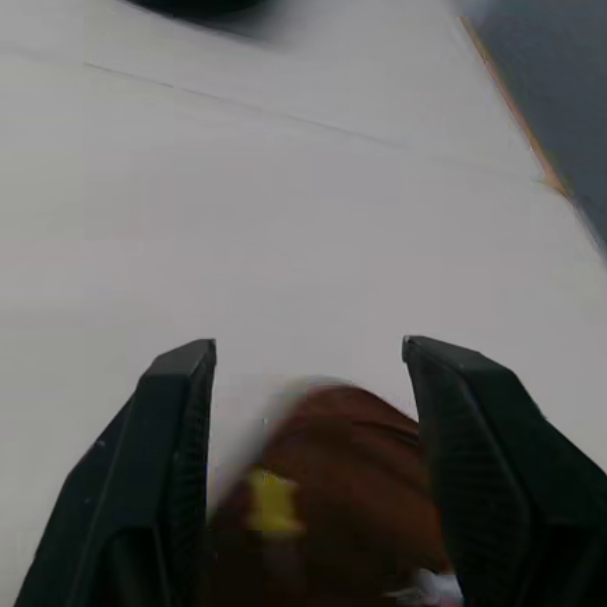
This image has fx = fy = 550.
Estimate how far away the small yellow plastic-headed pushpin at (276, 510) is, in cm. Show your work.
True size: about 1.6 cm
Edges: (276, 476), (276, 539)
Apparent size = 539 - 476 = 63 px
Distance = focal length * true size / apparent size = 550 * 1.6 / 63 = 14.0 cm
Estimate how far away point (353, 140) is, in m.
0.290
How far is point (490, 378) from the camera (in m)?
0.075
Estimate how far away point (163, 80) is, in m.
0.272
